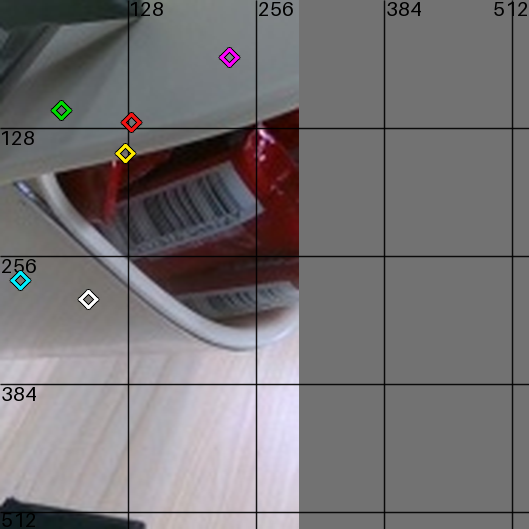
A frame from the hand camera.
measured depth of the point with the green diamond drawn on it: 9.0cm
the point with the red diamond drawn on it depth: 7.6cm
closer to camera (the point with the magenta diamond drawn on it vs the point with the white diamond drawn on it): the point with the magenta diamond drawn on it
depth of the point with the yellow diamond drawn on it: 7.6cm
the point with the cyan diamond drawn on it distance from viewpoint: 12.1cm
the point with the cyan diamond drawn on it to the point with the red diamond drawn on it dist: 5.4cm
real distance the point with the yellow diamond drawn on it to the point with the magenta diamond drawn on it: 1.7cm
